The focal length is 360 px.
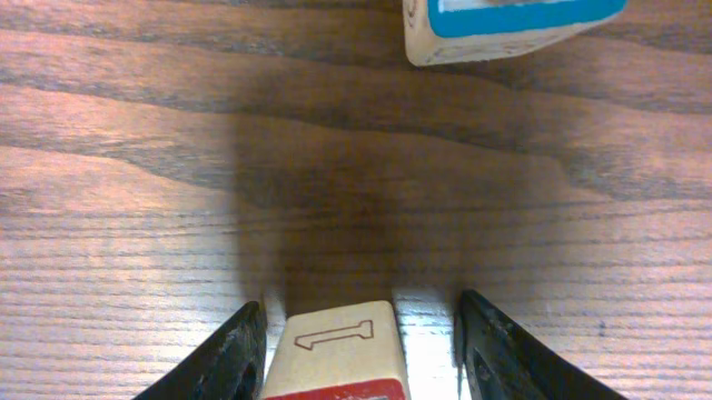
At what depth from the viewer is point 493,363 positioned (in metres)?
0.07

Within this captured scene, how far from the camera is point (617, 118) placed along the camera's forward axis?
8.5 centimetres

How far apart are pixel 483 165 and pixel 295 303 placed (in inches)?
2.39

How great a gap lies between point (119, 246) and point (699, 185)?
148 millimetres

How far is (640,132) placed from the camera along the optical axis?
0.09m

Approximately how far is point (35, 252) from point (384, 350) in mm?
97

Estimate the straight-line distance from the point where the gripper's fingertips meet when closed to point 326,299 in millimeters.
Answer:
11

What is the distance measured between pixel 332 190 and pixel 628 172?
0.238 ft

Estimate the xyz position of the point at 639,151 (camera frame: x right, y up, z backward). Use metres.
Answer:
(0.069, 0.011, -0.086)

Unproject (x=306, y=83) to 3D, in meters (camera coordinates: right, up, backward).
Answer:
(-0.011, 0.027, -0.085)

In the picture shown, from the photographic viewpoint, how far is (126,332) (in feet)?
0.33

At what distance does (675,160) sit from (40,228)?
16.3 cm

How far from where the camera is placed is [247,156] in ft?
0.29

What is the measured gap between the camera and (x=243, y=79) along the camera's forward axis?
0.09m

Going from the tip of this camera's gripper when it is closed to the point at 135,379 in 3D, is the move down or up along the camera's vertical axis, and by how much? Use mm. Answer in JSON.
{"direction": "down", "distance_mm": 18}

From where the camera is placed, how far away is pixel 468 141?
87mm

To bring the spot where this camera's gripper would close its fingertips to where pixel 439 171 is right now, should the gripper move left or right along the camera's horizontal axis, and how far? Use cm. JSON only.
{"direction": "right", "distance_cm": 2.2}

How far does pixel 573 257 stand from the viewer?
0.09 m

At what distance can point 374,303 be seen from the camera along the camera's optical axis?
9.5 cm

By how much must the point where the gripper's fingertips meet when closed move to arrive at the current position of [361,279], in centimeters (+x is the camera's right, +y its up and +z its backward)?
(0.2, 1.3, -0.1)

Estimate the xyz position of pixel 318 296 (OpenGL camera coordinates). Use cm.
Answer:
(-0.9, -2.6, -9.7)

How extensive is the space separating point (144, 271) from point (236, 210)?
3.2cm
